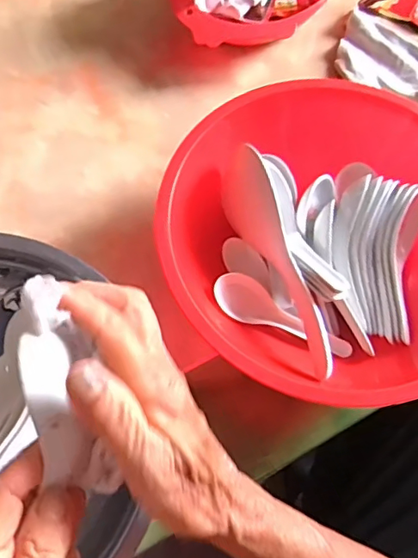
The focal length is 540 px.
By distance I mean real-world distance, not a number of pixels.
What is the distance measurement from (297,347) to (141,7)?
1.254 ft

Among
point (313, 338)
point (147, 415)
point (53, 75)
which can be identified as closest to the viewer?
point (147, 415)

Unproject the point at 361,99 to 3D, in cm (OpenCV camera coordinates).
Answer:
(12.1, -14.3, 44.8)

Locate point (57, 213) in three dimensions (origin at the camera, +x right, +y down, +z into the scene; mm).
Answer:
(-130, -55, 461)

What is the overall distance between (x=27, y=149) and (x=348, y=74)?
1.000ft

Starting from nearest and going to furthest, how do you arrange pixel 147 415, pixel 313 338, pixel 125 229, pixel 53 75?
pixel 147 415, pixel 313 338, pixel 125 229, pixel 53 75

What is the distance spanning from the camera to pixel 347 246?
424 mm

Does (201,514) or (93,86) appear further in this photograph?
(93,86)

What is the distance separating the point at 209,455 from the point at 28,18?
48.4 centimetres

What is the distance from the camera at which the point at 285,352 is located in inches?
15.78

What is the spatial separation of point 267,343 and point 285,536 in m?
0.163

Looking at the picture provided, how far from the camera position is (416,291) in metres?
0.455

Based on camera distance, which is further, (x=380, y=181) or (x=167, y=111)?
(x=167, y=111)

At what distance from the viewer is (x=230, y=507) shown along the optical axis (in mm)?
249

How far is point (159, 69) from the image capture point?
531 mm

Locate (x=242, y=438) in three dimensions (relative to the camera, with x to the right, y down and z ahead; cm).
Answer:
(2.5, 12.3, 41.2)

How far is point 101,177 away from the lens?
18.93 inches

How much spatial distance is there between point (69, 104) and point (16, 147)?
64 millimetres

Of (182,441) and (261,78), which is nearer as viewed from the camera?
(182,441)

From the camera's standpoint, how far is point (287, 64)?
1.789ft

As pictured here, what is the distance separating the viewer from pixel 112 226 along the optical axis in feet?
1.508

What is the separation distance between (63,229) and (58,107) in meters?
0.126

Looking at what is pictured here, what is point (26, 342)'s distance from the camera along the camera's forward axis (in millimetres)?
237
